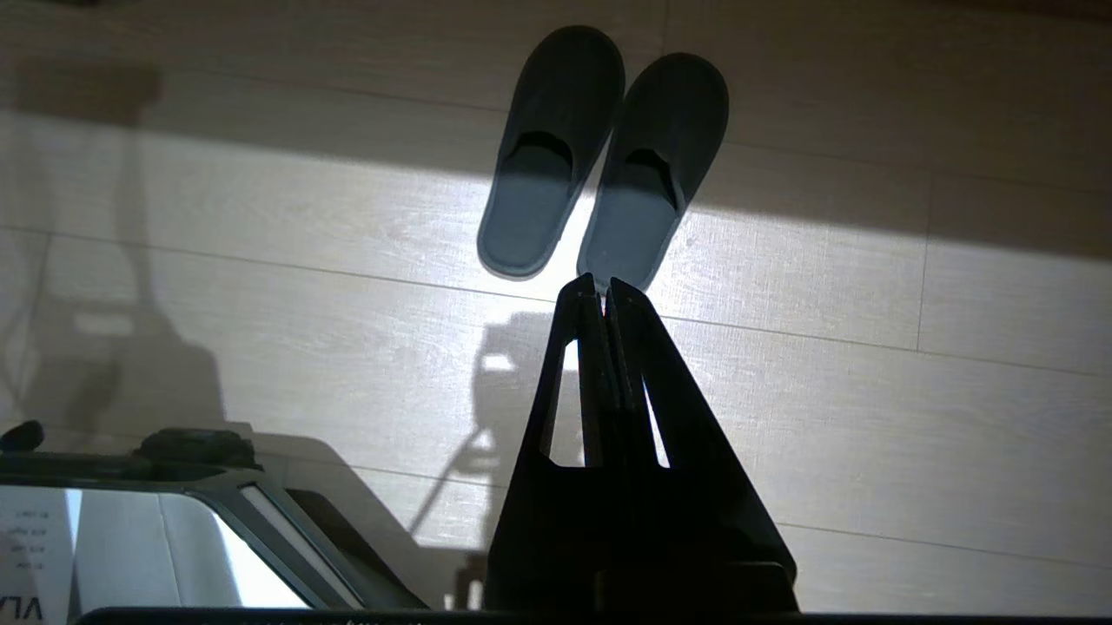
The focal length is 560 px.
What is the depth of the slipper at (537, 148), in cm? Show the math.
True size ≈ 9.6 cm
Edges: (503, 138), (592, 164)
Apparent size = √((592 − 503)² + (164 − 138)²) = 93 px
Depth = focal length × true size / apparent size = 560 × 9.6 / 93 = 57.8 cm
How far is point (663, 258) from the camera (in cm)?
57.3
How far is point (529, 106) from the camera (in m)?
0.556
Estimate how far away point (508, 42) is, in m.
0.607
